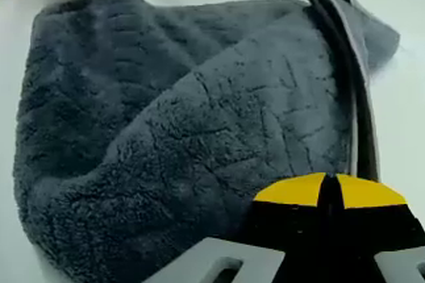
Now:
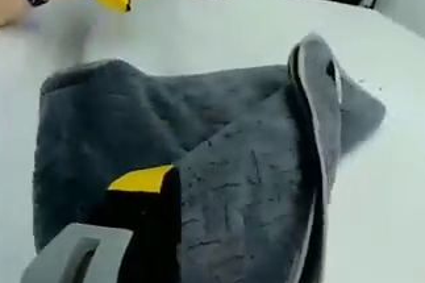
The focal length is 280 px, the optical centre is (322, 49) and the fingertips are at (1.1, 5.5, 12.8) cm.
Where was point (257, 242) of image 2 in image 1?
[299, 157]
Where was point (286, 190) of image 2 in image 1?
[323, 99]
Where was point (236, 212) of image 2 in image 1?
[273, 119]
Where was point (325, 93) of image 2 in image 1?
[346, 8]
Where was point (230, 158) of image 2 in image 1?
[260, 60]
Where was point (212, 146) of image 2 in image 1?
[238, 50]
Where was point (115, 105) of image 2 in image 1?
[118, 26]
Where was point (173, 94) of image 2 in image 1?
[181, 18]
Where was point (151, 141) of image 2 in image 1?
[163, 57]
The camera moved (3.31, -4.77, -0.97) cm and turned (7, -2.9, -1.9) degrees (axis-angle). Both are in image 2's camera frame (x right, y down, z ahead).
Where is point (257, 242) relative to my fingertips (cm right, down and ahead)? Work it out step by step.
Match in image 1: (299, 157)
Lens distortion: too large to triangulate
Estimated depth ≈ 14.3 cm
Right of the camera ≈ -4.2 cm
Down from the camera ≈ 12.3 cm
From the fingertips = (right, down, depth) - fingertips = (-4.2, 12.3, 14.3) - (1.1, 5.5, 12.8) = (-5.3, 6.8, 1.5) cm
Between the fingers? no
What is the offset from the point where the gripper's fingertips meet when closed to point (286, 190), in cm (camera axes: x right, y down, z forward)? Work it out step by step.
Match in image 1: (323, 99)
Lens distortion: too large to triangulate
Estimated depth ≈ 17.6 cm
Right of the camera ≈ -2.6 cm
Down from the camera ≈ 9.8 cm
From the fingertips = (right, down, depth) - fingertips = (-2.6, 9.8, 17.6) - (1.1, 5.5, 12.8) = (-3.7, 4.3, 4.8) cm
Between the fingers? no
